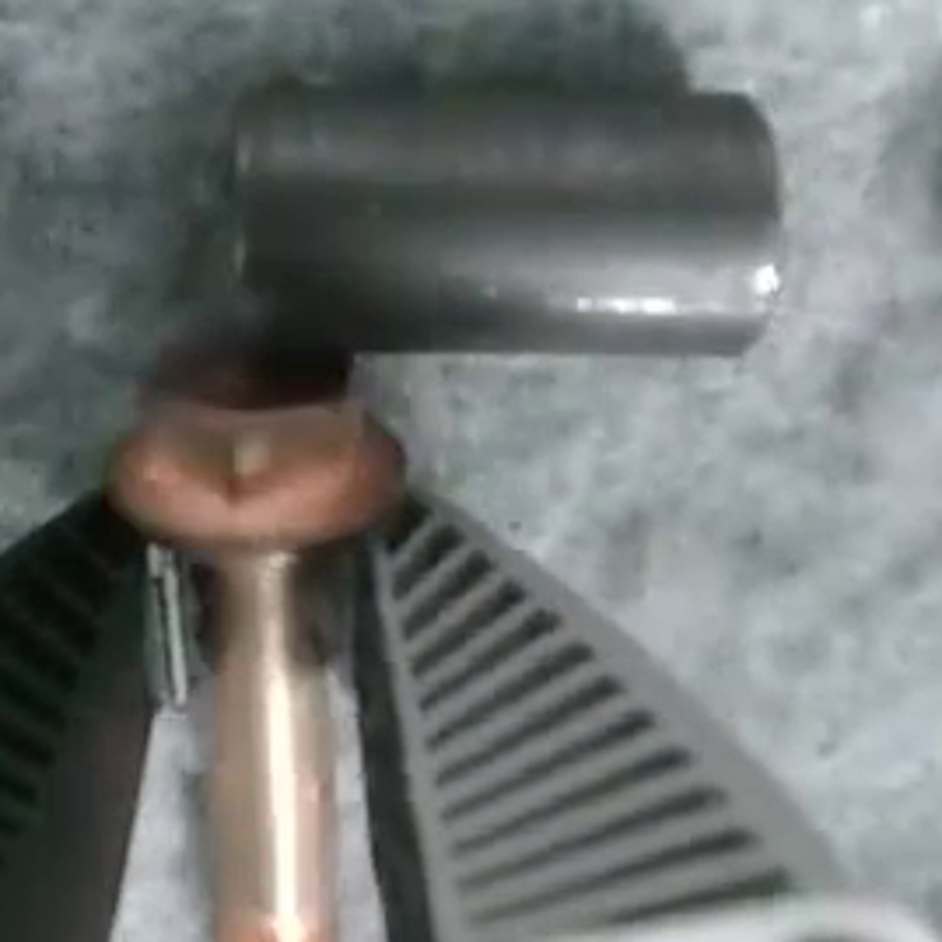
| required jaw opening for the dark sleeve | 2 centimeters |
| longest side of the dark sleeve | 3 centimeters |
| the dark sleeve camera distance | 10 centimeters |
